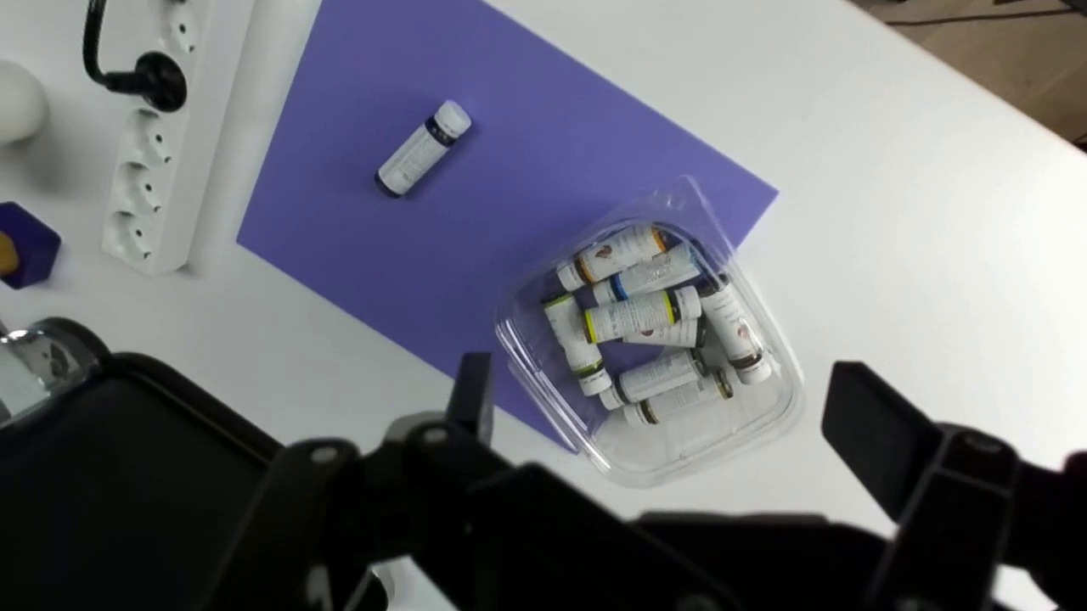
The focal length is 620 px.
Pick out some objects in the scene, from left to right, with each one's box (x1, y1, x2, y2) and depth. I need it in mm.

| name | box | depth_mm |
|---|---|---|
| white round object | [0, 60, 48, 146] | 476 |
| purple hexagonal object | [0, 202, 61, 289] | 530 |
| white power strip | [100, 0, 254, 275] | 458 |
| purple paper sheet | [238, 0, 776, 440] | 426 |
| small white vial | [375, 100, 471, 198] | 416 |
| white round object | [434, 100, 471, 138] | 410 |
| clear plastic container | [496, 177, 803, 487] | 481 |
| small white vial | [543, 294, 612, 396] | 439 |
| small white vial | [556, 225, 667, 291] | 415 |
| white round object | [578, 368, 613, 396] | 451 |
| small white vial | [584, 287, 701, 344] | 416 |
| small white vial | [593, 244, 700, 305] | 414 |
| small white vial | [613, 349, 707, 404] | 441 |
| small white vial | [622, 317, 707, 348] | 427 |
| small white vial | [622, 369, 734, 426] | 445 |
| small white vial | [699, 273, 774, 385] | 416 |
| white round object | [736, 355, 774, 385] | 426 |

